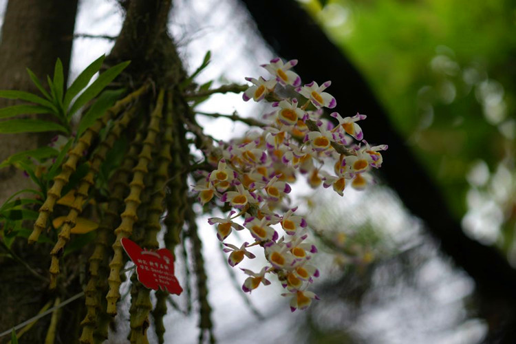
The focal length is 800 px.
The depth of the bamboo-like pseudobulb near (133, 206) is 98.0 centimeters.
The depth of the red plastic plant tag near (153, 267) is 95.6 centimeters.
The depth of the green leaf near (98, 86) is 105.1 centimeters.
The depth of the thin twig near (234, 118) is 116.4 centimeters.
